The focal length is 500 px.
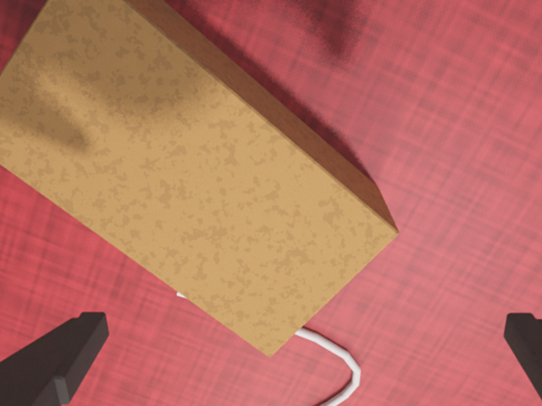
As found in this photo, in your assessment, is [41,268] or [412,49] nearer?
[412,49]

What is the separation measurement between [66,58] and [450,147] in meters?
0.17

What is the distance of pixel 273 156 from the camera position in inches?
7.23

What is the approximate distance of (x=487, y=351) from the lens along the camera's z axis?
274 mm

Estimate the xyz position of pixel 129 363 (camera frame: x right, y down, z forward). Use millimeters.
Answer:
(-80, 91, 288)

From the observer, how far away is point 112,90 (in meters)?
0.18

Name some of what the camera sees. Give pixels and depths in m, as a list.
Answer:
- box (182, 163): 0.186 m

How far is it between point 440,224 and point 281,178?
0.342 ft

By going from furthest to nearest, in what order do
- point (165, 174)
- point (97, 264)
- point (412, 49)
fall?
point (97, 264) → point (412, 49) → point (165, 174)

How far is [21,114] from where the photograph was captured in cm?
18.3

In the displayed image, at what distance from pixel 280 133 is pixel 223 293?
70 millimetres

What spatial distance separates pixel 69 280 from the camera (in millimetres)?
271

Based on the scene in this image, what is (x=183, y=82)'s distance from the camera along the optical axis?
0.577ft

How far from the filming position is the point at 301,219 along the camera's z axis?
192mm

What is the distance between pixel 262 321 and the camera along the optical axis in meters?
0.21

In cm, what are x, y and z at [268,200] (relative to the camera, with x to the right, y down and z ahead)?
(-0.1, -0.1, 19.0)

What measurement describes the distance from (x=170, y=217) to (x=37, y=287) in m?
0.12

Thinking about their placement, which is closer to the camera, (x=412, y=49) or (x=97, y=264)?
(x=412, y=49)
